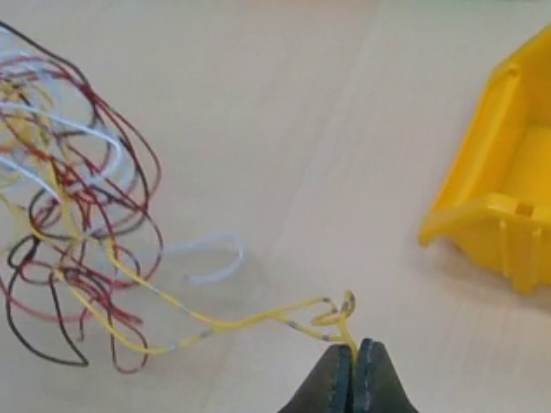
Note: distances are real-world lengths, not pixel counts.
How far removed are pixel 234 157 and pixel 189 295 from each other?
0.322 feet

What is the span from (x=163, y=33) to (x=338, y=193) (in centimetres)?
21.1

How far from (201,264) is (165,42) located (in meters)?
0.198

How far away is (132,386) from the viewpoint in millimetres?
381

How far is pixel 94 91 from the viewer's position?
1.716 feet

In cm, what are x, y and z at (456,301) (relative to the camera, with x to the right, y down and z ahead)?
(9.5, 4.9, 34.9)

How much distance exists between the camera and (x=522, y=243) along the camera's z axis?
296 millimetres

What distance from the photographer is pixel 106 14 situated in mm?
570

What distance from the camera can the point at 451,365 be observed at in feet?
1.086

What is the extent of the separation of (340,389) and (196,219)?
1.075 ft

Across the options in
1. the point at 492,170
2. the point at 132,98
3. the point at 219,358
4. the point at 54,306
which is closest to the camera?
the point at 492,170

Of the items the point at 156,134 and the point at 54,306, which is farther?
the point at 156,134

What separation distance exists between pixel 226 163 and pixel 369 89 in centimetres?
10.4

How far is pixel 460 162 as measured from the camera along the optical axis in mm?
359

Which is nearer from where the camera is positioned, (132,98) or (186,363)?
(186,363)

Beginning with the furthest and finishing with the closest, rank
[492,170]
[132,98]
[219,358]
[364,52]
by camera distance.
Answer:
[132,98], [364,52], [219,358], [492,170]

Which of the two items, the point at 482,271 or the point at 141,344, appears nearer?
the point at 482,271

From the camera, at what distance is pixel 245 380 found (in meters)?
0.362

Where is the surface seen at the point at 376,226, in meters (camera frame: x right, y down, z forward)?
(0.058, 0.011, 0.390)

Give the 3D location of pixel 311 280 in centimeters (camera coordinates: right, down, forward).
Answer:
(2.0, 4.1, 38.3)

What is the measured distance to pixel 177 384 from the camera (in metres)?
0.373

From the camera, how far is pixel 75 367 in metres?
0.399

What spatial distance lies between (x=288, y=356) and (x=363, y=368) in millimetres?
244
